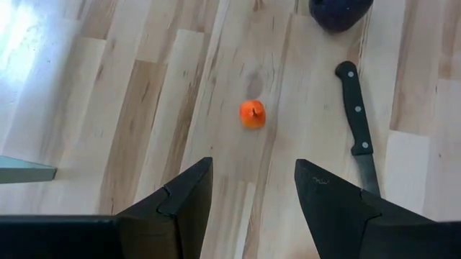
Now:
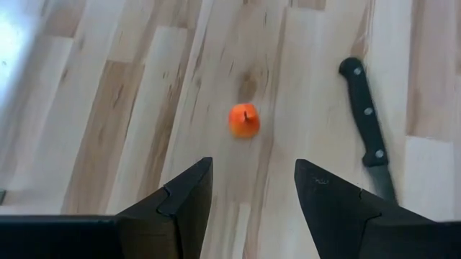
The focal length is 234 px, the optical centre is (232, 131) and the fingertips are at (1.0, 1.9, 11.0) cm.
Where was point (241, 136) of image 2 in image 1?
[249, 128]
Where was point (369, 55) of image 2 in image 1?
[362, 59]
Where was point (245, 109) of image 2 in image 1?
[253, 106]
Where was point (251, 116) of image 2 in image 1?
[258, 111]
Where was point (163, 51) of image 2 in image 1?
[184, 52]
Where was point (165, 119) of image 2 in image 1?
[185, 111]
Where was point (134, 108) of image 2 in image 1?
[159, 103]
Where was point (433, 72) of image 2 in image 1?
[418, 75]
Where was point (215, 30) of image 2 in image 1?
[228, 35]
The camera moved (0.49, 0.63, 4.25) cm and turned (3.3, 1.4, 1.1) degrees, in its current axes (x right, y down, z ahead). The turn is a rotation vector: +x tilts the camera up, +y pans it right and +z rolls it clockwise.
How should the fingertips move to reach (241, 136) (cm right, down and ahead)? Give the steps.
Same point in image 1: (249, 128)
Lens distortion: small
With the camera's turn undone = (249, 128) rotated by (-3.3, -1.4, -1.1) degrees = (243, 141)
Disparity in y = 141 - 136 = 5 px, too small to triangulate
Estimated depth ≈ 22.6 cm
Right of the camera = (x - centre x) · depth / focal length = (241 - 232) · 22.6 / 234 = 0.9 cm
Down from the camera = (y - centre y) · depth / focal length = (136 - 131) · 22.6 / 234 = 0.5 cm
Offset = (right, down, depth) - fingertips = (0.9, 0.5, 22.6) - (1.0, 1.9, 11.0) = (-0.1, -1.4, 11.6) cm
Between the fingers? no
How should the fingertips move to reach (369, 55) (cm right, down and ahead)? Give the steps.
Same point in image 1: (362, 59)
Lens distortion: small, but the shift is too small to rely on once the turn is undone
Estimated depth ≈ 23.7 cm
Right of the camera ≈ 14.0 cm
Down from the camera ≈ -7.8 cm
Offset = (right, down, depth) - fingertips = (14.0, -7.8, 23.7) - (1.0, 1.9, 11.0) = (13.0, -9.7, 12.7) cm
Between the fingers? no
